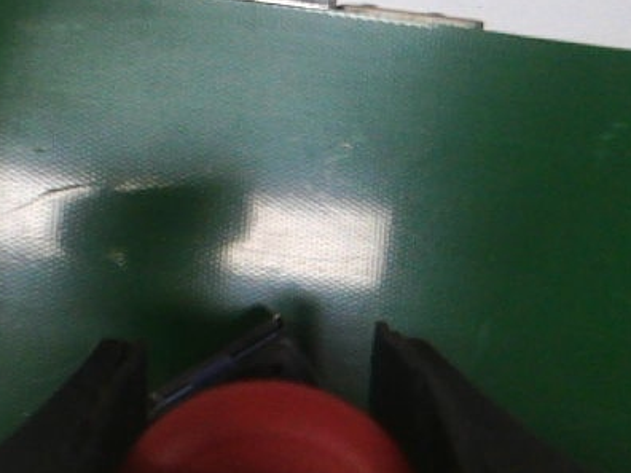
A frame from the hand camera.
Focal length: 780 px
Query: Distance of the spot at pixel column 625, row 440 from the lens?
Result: Depth: 176 mm.
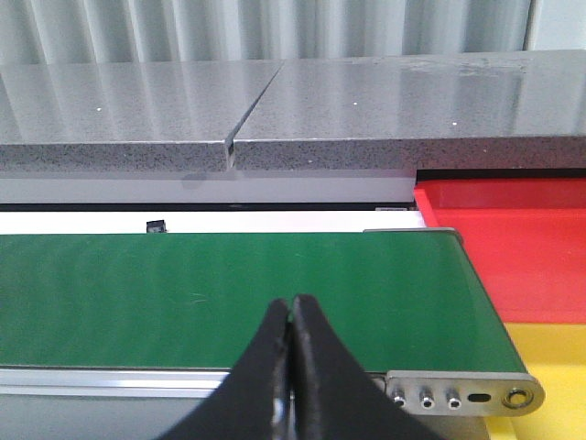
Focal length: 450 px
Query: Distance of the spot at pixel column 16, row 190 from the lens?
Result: Depth: 588 mm.
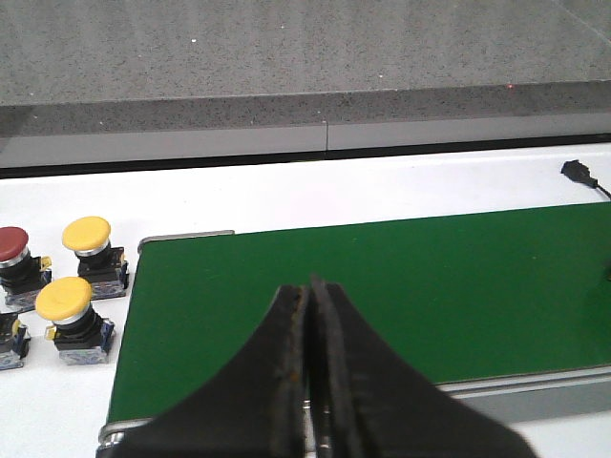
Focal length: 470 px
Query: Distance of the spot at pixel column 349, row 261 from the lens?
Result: Depth: 375 mm.
